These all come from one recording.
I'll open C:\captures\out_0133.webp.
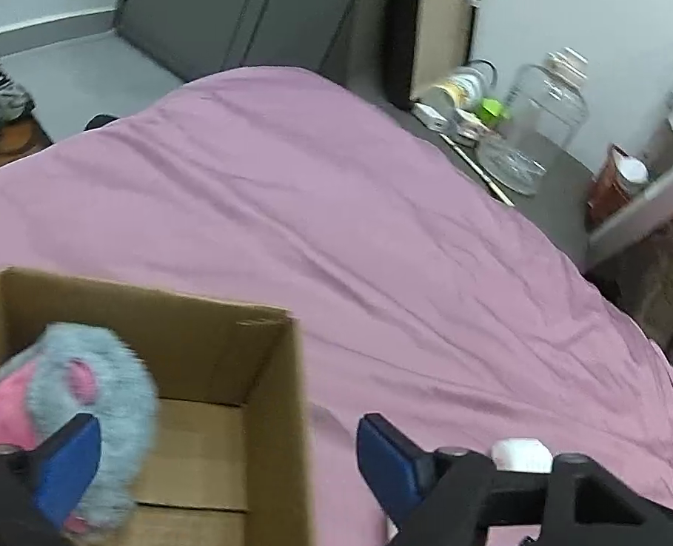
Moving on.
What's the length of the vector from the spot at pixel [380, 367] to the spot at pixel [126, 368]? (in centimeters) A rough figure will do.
19
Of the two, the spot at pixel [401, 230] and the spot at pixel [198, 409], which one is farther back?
spot at pixel [401, 230]
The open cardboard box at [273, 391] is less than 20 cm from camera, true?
no
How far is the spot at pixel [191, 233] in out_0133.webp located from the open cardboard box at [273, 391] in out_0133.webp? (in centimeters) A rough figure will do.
17
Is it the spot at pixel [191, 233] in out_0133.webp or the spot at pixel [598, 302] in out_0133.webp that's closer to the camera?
spot at pixel [191, 233] in out_0133.webp
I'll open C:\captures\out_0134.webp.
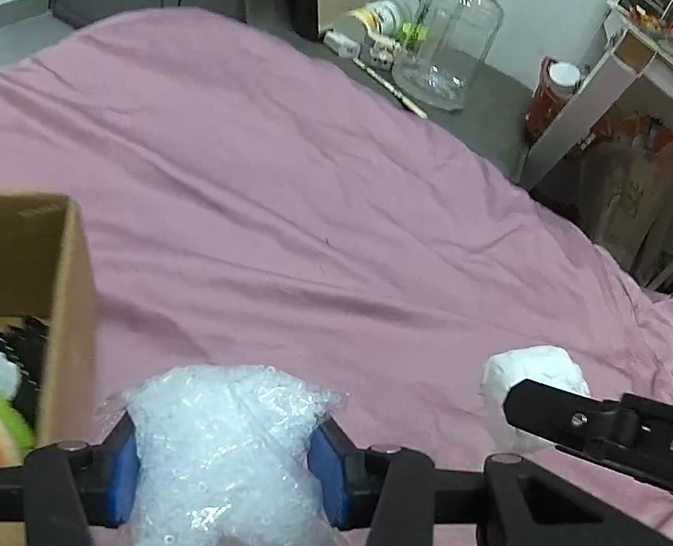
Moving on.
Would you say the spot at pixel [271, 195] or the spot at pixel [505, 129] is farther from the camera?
spot at pixel [505, 129]
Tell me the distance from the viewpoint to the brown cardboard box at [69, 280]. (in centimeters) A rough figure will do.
20
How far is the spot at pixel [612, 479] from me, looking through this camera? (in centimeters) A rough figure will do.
36
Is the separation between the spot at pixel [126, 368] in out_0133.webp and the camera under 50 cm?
yes
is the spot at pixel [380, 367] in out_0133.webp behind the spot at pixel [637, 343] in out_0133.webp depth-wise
no
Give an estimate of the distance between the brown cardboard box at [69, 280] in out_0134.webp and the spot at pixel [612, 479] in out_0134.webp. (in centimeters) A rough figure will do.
39
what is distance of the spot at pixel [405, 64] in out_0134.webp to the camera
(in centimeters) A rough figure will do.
72
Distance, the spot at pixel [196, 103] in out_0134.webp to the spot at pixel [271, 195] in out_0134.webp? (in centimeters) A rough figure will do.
12
